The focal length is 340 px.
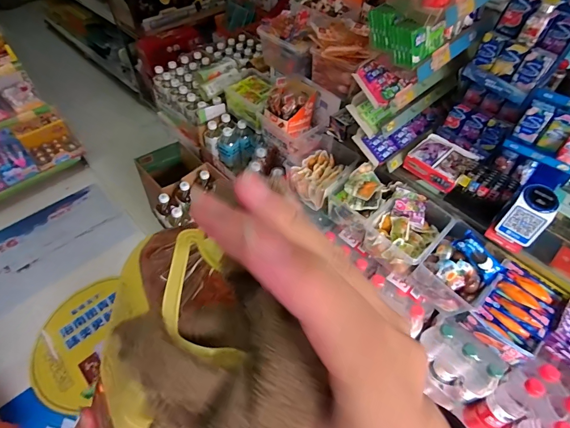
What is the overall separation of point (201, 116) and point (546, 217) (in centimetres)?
106.2

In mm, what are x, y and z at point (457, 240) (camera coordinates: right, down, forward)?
(431, 63, 838)

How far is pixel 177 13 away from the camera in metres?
1.970

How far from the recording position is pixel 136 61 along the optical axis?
2.102 meters

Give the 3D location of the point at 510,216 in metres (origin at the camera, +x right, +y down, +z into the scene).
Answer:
(0.528, 0.004, 0.781)

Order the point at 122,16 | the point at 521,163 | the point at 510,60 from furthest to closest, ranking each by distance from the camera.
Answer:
the point at 122,16, the point at 521,163, the point at 510,60

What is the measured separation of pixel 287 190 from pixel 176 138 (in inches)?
27.41

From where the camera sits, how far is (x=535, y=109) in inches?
29.99

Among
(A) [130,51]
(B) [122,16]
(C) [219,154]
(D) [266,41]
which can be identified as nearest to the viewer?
(D) [266,41]

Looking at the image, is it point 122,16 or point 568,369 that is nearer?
point 568,369

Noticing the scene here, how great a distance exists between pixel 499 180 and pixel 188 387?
0.930 meters

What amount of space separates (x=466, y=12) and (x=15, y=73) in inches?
78.91

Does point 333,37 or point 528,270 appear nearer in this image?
point 528,270

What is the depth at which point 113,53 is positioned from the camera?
237.0 cm

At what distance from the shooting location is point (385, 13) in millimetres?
692

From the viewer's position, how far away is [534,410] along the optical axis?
0.776 m

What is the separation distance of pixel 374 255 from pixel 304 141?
418 mm

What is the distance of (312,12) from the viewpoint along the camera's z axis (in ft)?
3.332

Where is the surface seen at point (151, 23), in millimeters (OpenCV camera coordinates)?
(-755, -1087, 1873)

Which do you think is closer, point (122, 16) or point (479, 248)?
point (479, 248)

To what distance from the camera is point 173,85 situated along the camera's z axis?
131.7 centimetres

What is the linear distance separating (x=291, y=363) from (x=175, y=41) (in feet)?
7.386

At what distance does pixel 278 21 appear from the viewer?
1012 millimetres
